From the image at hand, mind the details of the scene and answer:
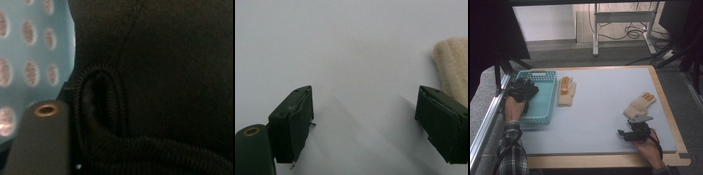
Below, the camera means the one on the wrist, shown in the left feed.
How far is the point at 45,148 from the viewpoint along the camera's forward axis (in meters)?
0.066

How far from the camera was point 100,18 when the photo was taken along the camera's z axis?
7.6cm

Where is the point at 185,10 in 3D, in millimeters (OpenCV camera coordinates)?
(18, -20, 70)

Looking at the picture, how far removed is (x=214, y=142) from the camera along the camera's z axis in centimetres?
7.1

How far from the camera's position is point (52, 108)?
8.3cm

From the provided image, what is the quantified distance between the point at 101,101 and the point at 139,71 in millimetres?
13

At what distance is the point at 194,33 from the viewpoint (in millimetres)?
70

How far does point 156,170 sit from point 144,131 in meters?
0.010

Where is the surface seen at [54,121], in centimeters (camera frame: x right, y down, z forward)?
(-1.6, 0.9, 7.6)

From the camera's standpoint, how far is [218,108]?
0.229 ft

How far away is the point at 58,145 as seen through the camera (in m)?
0.067

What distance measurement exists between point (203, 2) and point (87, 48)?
3.4 centimetres

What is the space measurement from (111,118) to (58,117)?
0.015 metres

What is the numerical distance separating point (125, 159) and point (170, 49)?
0.100 feet

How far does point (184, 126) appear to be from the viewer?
0.233ft

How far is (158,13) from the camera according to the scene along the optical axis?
0.071m

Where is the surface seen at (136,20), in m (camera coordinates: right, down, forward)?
(0.005, -0.018, 0.072)
